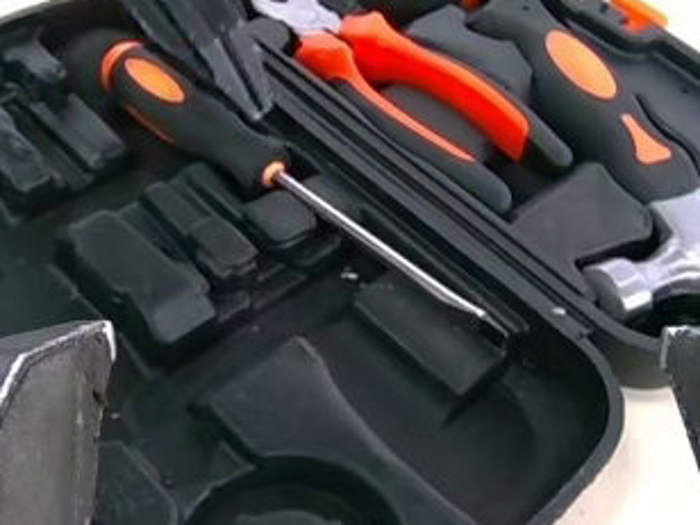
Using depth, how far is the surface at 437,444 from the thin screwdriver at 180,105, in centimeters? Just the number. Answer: 14.2
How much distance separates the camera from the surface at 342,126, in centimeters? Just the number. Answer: 30.6
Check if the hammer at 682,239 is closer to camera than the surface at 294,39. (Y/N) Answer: Y.
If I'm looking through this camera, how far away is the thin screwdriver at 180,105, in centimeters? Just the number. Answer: 30.4
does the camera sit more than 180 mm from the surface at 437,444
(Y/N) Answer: Y.
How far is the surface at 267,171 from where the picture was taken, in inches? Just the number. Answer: 11.5
